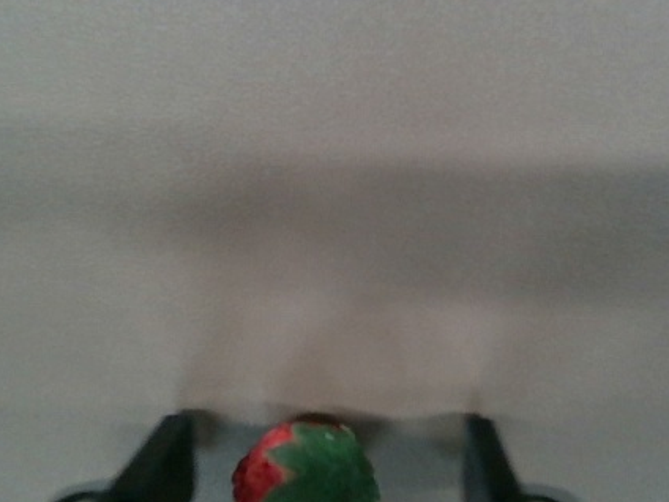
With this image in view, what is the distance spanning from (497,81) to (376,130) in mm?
27

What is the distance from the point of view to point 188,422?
0.15 metres

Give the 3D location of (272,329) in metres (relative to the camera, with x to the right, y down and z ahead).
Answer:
(-0.014, 0.018, 0.141)

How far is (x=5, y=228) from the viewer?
0.14m

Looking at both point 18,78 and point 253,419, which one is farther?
point 253,419

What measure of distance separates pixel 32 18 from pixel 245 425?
10.0cm

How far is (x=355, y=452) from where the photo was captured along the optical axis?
0.463 feet

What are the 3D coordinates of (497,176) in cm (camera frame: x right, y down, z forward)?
(3.4, -1.6, 12.6)

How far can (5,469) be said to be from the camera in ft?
0.52

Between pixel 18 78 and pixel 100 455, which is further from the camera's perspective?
pixel 100 455

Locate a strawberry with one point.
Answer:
(308, 491)

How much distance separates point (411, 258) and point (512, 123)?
0.117 ft

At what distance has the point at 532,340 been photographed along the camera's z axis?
5.40 inches

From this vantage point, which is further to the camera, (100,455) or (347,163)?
(100,455)

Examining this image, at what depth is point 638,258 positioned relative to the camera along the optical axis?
0.13 meters

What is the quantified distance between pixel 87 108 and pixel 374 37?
0.200 feet

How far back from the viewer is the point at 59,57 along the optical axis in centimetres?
12.5

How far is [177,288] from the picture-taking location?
0.458 feet
